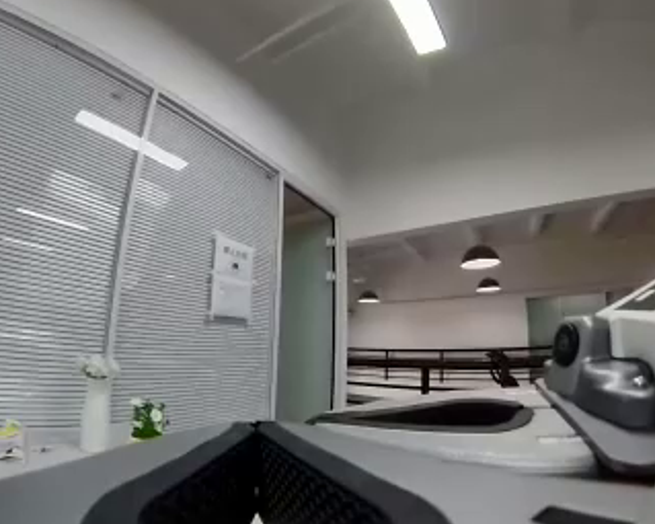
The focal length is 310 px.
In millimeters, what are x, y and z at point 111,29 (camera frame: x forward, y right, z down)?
(1162, -1086, -1283)

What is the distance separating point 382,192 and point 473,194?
0.87 m

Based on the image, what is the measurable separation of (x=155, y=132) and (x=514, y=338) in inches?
223.85

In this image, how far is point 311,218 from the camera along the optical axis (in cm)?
313.0

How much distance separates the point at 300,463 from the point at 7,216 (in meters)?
1.34

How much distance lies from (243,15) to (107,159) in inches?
74.19

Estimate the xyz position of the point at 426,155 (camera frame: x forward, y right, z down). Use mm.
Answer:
(3002, 992, -1041)

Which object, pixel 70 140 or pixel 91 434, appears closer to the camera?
pixel 91 434

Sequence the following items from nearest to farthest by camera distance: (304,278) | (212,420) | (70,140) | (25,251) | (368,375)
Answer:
(25,251) → (70,140) → (212,420) → (304,278) → (368,375)

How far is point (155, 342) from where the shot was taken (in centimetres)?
125.9

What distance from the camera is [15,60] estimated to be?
0.74 m

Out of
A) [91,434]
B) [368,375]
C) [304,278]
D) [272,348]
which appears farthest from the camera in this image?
[368,375]

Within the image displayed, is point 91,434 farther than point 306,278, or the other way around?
point 306,278

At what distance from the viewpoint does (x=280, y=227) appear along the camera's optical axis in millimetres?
2260

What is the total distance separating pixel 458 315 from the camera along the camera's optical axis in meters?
5.36

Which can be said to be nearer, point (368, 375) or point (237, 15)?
point (237, 15)

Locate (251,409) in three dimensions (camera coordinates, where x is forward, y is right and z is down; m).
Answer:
(1.758, -0.441, 0.923)

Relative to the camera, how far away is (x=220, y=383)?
1578 millimetres

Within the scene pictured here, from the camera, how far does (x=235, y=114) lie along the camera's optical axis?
1974 mm

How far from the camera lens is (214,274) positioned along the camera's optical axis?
1622mm

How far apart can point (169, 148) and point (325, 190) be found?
172.2 centimetres

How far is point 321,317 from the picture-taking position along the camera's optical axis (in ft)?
9.52

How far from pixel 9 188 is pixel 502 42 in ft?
12.60
